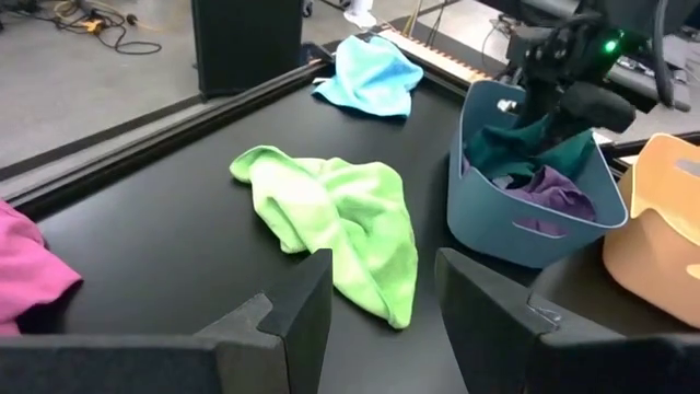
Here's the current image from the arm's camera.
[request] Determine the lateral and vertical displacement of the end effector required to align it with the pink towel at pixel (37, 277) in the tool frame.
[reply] Just 28.8 centimeters left and 11.3 centimeters down.
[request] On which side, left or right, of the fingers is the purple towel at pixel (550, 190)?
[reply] Right for the purple towel at pixel (550, 190).
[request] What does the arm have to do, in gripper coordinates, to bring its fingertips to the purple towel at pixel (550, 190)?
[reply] It's 24.1 centimeters right, 8.7 centimeters down and 33.1 centimeters forward.
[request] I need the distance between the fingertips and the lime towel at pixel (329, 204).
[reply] I estimate 30.8 centimeters.
